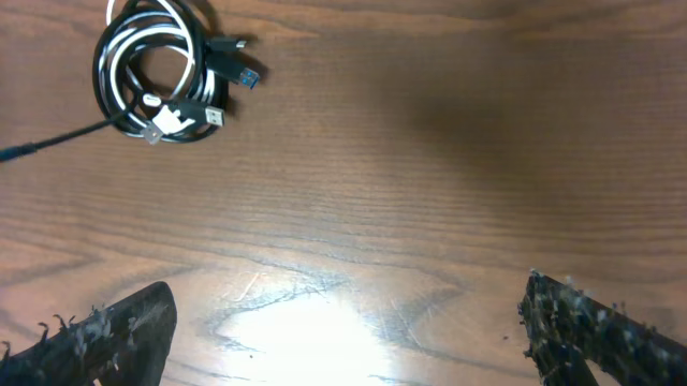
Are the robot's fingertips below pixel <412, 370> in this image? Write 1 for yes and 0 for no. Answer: 0
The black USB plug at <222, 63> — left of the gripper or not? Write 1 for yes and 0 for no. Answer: 1
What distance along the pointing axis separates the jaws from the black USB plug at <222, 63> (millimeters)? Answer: 191 mm
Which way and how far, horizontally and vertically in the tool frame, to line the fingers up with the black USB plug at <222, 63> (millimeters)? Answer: left 85 mm, up 51 mm
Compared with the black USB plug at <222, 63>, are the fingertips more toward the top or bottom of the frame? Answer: bottom
